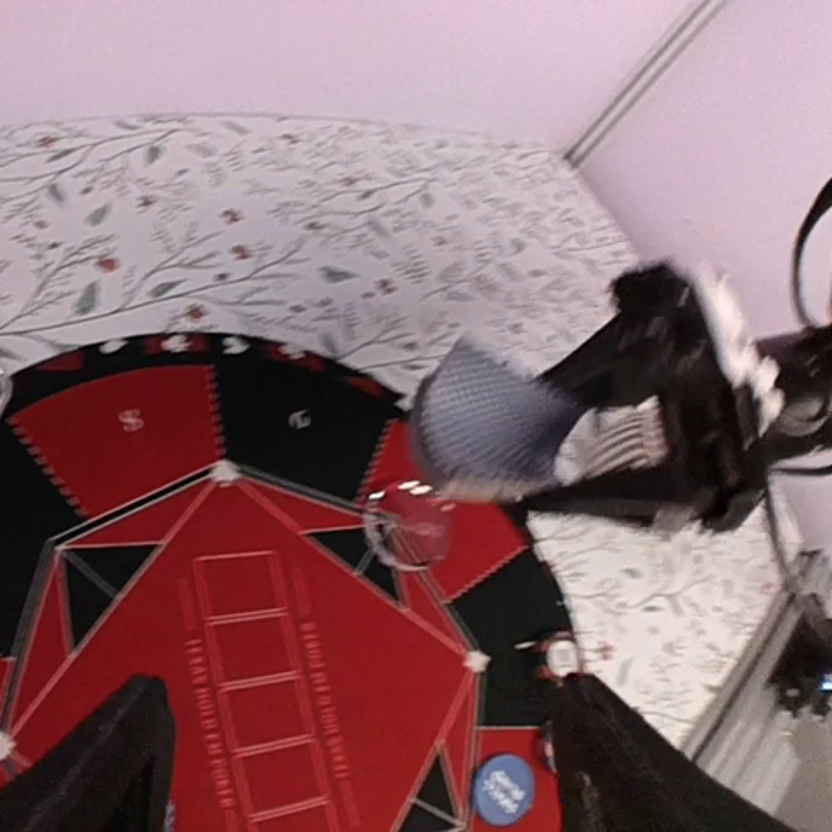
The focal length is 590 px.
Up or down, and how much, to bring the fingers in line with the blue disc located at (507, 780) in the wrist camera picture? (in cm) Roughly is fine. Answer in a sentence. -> On the wrist cam picture, the blue disc located at (507, 780) is away from where the fingers aim, vertically, by 27 centimeters down.
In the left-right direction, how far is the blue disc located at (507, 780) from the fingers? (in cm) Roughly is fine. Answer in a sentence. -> The left/right gap between the gripper fingers and the blue disc located at (507, 780) measures 9 centimeters to the right.
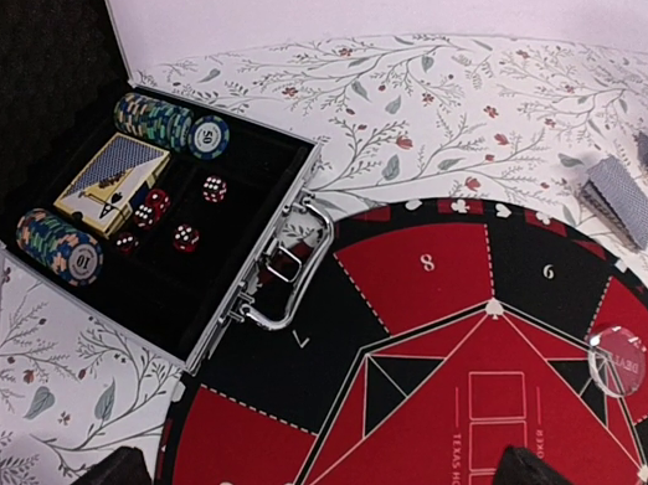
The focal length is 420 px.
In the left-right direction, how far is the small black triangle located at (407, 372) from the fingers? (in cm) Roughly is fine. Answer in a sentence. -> The left/right gap between the gripper fingers and the small black triangle located at (407, 372) measures 6 centimeters to the right.
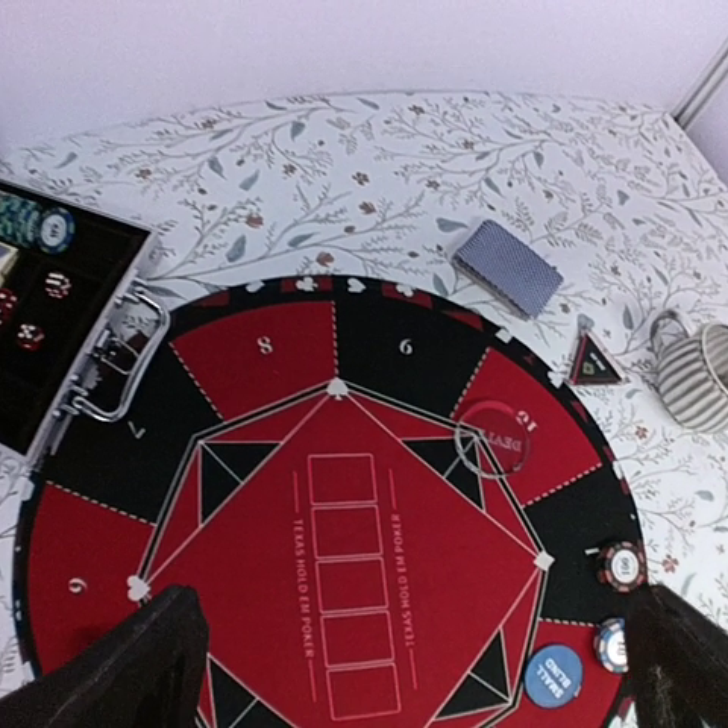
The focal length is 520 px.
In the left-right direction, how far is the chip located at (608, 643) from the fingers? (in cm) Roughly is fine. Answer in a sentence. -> The left/right gap between the gripper fingers and the chip located at (608, 643) measures 15 centimeters to the right.
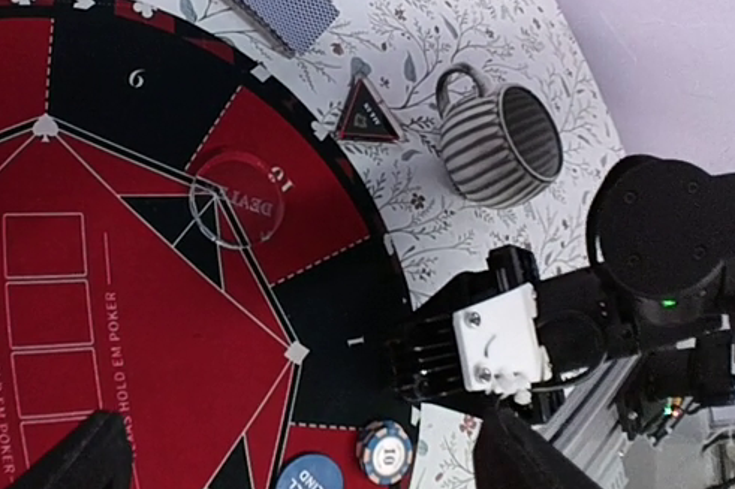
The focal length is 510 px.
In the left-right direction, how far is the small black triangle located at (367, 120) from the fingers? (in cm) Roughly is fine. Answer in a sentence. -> The left/right gap between the gripper fingers and the small black triangle located at (367, 120) measures 5 centimeters to the right.
